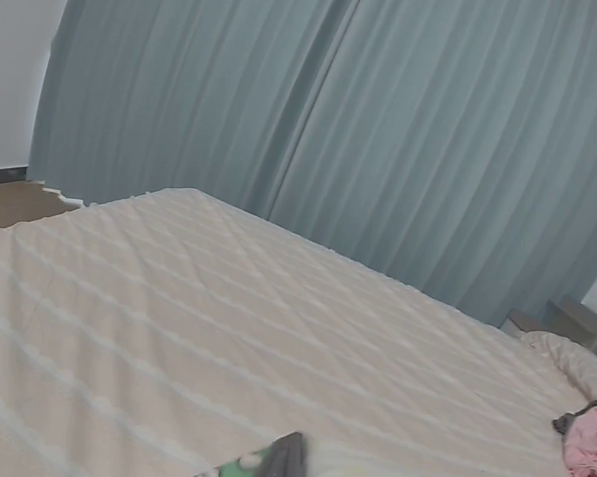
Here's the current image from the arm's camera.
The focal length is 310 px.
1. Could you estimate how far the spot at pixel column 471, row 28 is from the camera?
Its depth is about 114cm.
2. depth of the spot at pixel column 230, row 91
About 135cm from the camera.
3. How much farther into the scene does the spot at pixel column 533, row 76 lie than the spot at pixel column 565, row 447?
Something like 69cm.
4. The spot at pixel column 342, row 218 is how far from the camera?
The camera is 140cm from the spot at pixel column 342, row 218.
